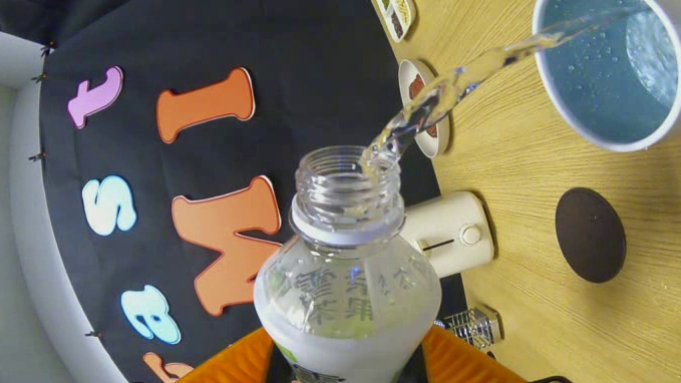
Input: How far back from the lens is the bottle at pixel column 347, row 299 in centimetres? No need to be exact.
Output: 9
Input: So how far is the small cream box at pixel column 454, row 234 from the bottle at pixel column 347, row 299 in centimetres? No need to be exact.
Output: 36
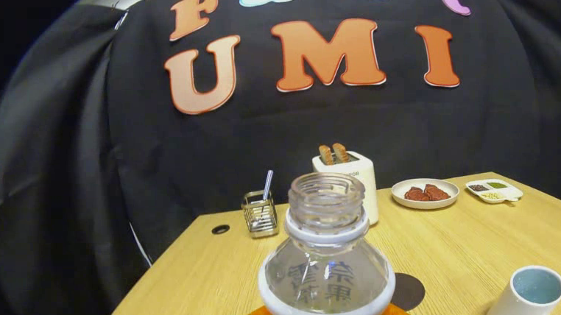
Input: How far back from the lens is the plate at pixel column 425, row 194 in centimetres? No need to be exact.
Output: 56
Input: So how far is the counter at pixel column 204, row 278 from the bottle at pixel column 326, row 278 in centimetres? No need to be exact.
Output: 39
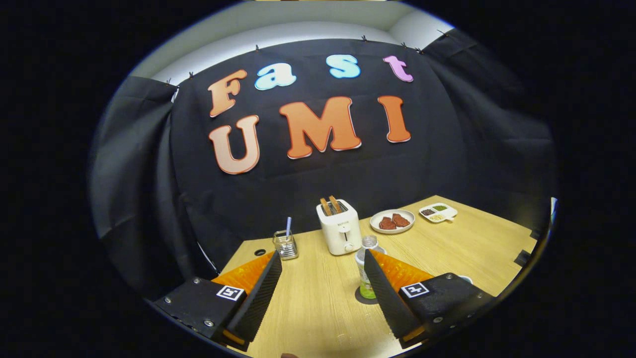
Input: How far back from the lens is the spot at pixel column 419, row 152 in centimetres? No need to be exact.
Output: 79
Input: So how far is the spot at pixel column 397, row 127 from the spot at pixel column 419, row 152 in centimetres? No need to be exact.
Output: 21
